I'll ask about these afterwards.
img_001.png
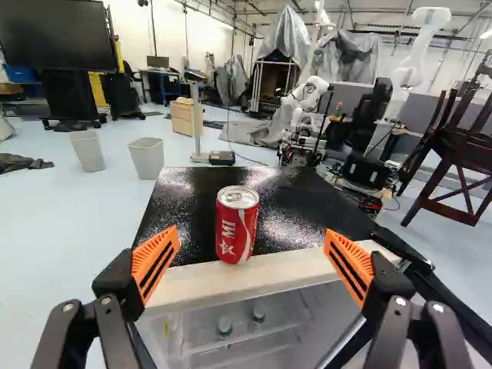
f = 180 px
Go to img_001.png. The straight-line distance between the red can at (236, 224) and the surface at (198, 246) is 11.4 centimeters.
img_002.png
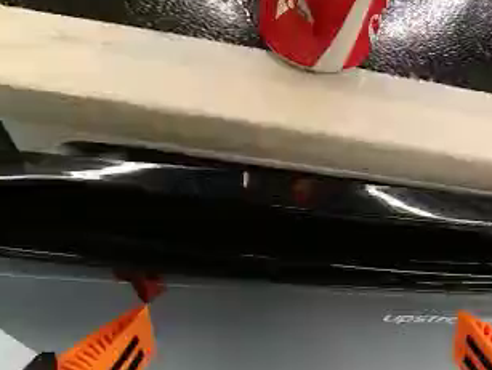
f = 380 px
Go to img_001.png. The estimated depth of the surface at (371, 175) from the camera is 145.3 centimeters.
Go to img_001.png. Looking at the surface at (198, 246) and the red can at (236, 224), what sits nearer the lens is the red can at (236, 224).
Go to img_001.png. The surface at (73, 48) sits 250.3 centimeters from the camera.
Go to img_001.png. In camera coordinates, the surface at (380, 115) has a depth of 203.4 centimeters.
